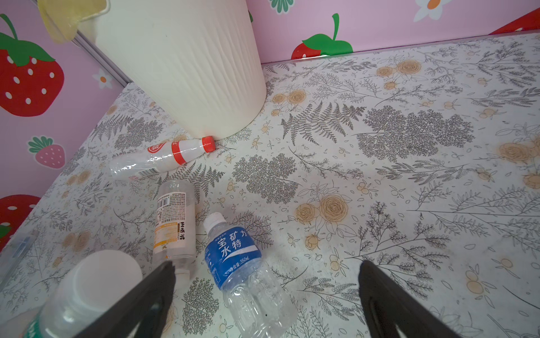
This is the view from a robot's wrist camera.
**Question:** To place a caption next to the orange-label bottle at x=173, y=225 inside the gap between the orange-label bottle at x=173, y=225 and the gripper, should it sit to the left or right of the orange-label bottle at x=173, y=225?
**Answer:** right

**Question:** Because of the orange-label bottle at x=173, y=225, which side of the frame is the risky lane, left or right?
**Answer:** left

